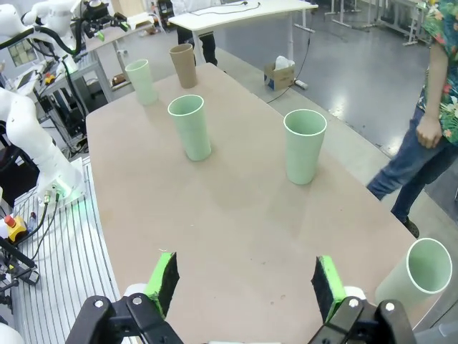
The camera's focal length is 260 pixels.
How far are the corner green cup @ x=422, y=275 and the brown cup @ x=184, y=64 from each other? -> ~94.5 cm
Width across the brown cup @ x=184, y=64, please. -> ~7.8 cm
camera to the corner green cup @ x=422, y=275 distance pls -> ~32.0 cm
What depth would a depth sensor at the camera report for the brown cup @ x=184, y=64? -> ~87.9 cm
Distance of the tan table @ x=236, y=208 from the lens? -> ~57.6 cm
